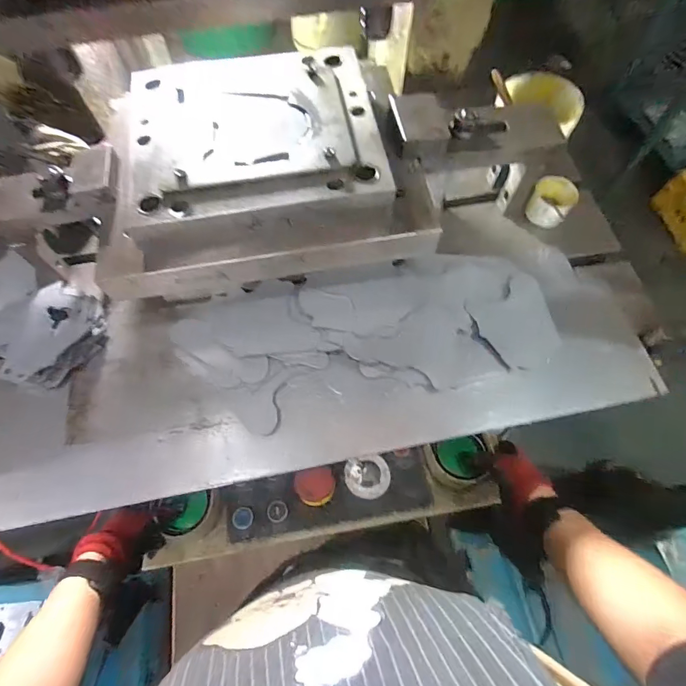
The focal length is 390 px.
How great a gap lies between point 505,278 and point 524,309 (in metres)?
0.060

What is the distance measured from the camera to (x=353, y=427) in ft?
1.832

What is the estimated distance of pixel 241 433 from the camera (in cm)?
54.1

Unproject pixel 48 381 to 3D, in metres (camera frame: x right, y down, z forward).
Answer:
(-0.434, 0.057, 0.562)

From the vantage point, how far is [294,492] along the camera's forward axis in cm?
57.5

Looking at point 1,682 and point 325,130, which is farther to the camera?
point 325,130

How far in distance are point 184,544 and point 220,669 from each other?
1.178 ft

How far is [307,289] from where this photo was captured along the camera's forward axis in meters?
0.594

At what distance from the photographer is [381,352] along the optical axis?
0.565 m

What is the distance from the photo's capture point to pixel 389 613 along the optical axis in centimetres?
25.1

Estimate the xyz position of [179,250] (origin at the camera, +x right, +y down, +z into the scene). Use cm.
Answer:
(-22.0, -12.3, 52.2)

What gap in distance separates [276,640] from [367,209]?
1.393 feet

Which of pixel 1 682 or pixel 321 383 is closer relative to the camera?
pixel 1 682

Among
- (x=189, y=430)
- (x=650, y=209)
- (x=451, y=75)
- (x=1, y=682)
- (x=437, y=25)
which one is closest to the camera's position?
(x=1, y=682)

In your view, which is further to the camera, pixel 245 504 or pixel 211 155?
pixel 245 504

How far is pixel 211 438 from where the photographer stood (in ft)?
1.773

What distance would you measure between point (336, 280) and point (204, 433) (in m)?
0.296

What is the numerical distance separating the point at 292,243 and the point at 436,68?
58.4 cm

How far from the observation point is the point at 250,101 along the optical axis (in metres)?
0.526

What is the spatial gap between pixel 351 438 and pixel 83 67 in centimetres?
87.9

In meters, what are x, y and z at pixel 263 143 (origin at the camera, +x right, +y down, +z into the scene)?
(-0.100, -0.250, 0.495)

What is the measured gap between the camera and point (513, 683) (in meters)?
0.190

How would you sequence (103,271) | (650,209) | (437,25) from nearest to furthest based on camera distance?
1. (103,271)
2. (437,25)
3. (650,209)
